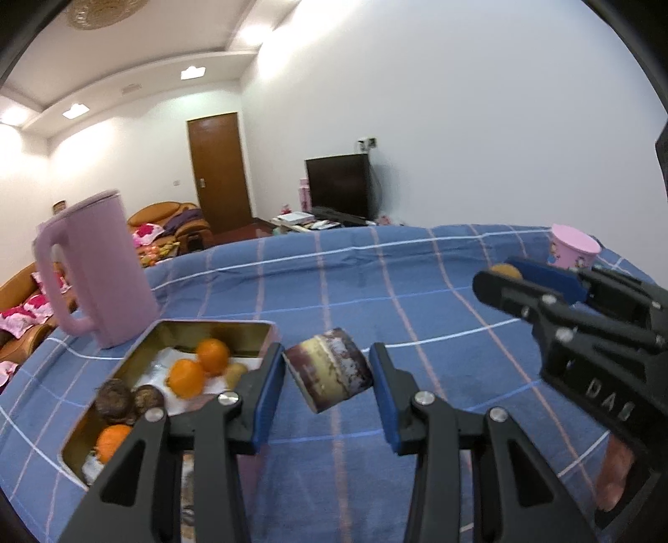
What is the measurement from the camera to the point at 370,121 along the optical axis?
1.42m

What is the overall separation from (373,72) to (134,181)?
3.74 m

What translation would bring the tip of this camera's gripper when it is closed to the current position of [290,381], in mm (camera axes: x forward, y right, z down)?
(89, -33, 53)

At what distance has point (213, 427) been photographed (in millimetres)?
62

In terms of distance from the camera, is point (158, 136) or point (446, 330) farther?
point (158, 136)

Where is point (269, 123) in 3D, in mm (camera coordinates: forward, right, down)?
(2731, -740, -2084)

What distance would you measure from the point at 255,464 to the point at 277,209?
3.52 metres

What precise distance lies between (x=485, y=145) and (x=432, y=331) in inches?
43.35

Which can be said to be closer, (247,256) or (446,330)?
(446,330)

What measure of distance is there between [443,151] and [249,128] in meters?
3.45

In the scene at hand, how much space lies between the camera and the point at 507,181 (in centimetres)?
84.4

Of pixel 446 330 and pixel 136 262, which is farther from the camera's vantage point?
pixel 136 262

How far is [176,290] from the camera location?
384mm

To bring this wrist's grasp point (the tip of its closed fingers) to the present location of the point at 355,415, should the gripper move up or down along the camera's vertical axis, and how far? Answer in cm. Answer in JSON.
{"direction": "down", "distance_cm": 6.6}

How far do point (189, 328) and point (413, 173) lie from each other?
1.44m

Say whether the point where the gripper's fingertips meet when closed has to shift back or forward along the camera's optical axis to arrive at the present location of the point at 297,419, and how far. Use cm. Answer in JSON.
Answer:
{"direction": "forward", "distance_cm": 5.1}

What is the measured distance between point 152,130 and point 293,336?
14.666ft

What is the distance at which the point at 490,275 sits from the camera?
0.11 metres

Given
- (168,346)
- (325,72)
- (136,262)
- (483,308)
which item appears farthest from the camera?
(325,72)

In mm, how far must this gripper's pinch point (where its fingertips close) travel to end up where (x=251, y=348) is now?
140

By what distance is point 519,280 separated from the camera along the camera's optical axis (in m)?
0.10

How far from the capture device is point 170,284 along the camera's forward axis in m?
0.39

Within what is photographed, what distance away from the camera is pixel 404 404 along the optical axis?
76 millimetres

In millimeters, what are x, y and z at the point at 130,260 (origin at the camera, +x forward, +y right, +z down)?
(297, -293, -37)

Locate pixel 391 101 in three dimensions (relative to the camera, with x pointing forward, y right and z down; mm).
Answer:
(1213, 391, -1112)

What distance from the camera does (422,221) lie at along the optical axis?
1.41 m

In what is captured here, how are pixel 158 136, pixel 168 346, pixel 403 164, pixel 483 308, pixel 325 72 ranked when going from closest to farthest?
pixel 168 346 → pixel 483 308 → pixel 403 164 → pixel 325 72 → pixel 158 136
